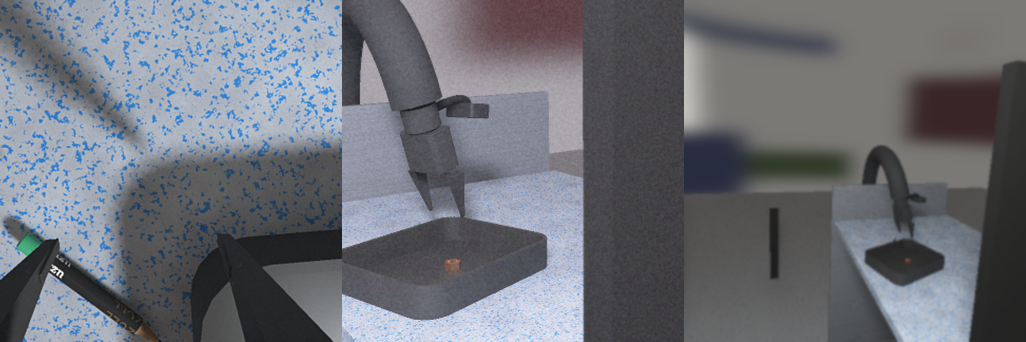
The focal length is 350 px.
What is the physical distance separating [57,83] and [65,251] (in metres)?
0.088

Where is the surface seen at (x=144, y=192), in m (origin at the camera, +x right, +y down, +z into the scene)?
(-0.014, 0.011, 0.181)

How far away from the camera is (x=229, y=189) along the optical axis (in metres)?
0.184

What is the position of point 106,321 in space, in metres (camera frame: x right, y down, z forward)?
(-0.035, 0.082, 0.188)

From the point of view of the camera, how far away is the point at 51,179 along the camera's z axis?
0.177 metres

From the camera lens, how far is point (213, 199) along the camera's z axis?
0.184m

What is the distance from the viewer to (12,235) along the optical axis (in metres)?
0.179

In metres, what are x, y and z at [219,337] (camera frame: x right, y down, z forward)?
(0.027, 0.091, 0.190)

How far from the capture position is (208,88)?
17.7cm

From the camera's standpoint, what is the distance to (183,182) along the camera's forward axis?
7.16 inches

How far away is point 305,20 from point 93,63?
10.9 cm

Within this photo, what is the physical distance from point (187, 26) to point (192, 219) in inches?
3.89

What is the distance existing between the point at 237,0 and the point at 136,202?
0.374ft

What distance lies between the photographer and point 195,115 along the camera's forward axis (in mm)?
178

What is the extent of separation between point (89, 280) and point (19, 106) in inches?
3.79

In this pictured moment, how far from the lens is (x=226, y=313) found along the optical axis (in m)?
0.189

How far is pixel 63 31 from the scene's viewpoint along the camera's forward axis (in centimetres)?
16.9
